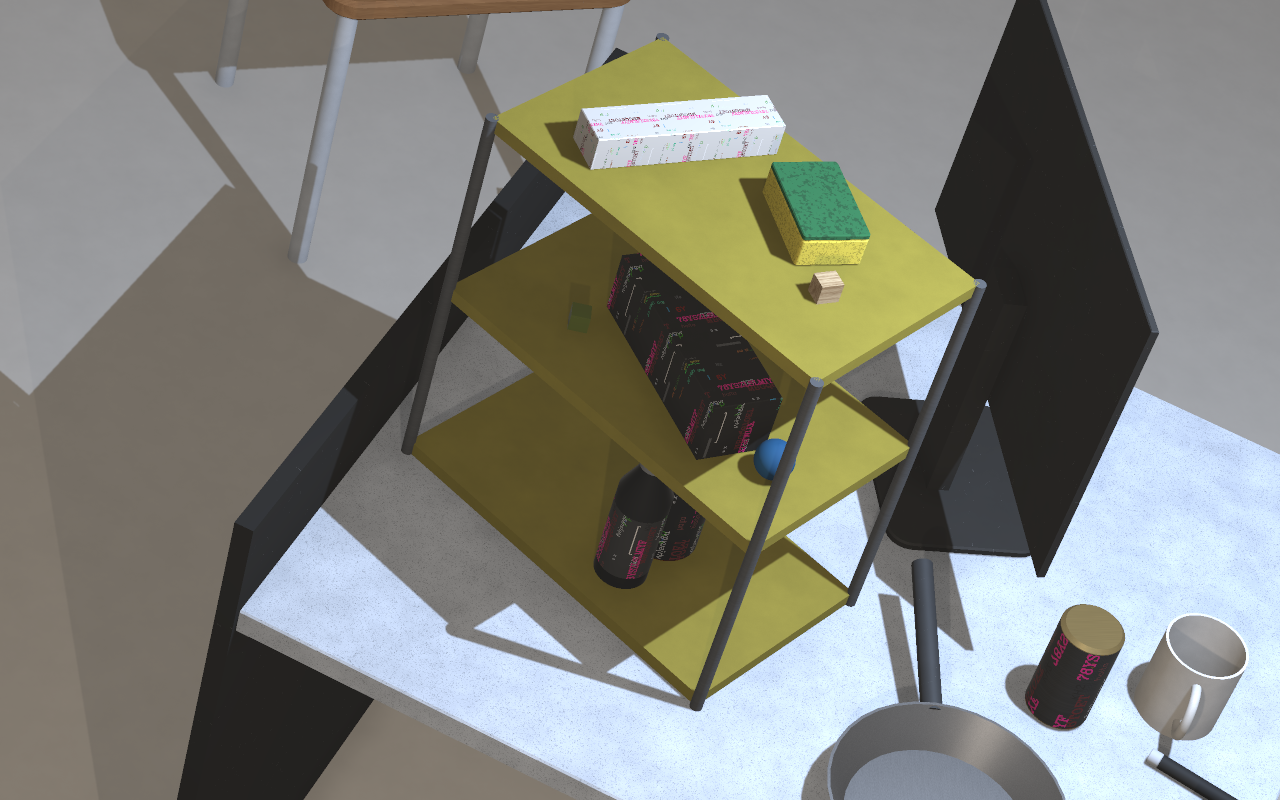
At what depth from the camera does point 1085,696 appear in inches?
123.15

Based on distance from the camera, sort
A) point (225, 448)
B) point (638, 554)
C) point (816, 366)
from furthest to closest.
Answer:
point (225, 448) > point (638, 554) > point (816, 366)

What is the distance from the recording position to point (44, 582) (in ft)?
12.74

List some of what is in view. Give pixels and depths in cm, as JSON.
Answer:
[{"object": "block", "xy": [826, 287], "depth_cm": 283.9}, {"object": "ball", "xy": [769, 457], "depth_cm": 296.2}]

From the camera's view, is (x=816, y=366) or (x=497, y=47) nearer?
(x=816, y=366)

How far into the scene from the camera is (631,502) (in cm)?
306.8

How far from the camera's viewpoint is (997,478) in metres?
3.39

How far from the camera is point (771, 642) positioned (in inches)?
123.57

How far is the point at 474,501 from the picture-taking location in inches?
125.58

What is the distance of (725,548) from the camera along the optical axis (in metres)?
3.22

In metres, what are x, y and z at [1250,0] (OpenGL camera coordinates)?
(1.044, 0.683, -5.430)

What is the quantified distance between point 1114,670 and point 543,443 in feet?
2.06

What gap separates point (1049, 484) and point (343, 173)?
1.73 metres

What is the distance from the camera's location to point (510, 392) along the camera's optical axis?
330.8cm

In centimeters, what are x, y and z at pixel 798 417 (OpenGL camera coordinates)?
(14.0, -1.5, -280.2)

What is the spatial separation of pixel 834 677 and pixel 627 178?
56.8 cm

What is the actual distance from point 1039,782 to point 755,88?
2.06 meters
